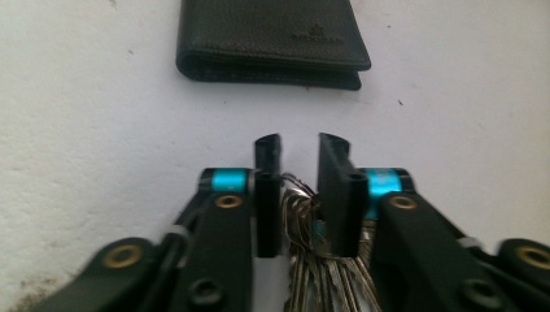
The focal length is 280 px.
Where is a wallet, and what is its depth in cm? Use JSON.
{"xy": [266, 42], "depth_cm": 13.2}
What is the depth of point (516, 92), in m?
0.181
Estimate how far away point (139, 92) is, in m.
0.128
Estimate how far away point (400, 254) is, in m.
0.061
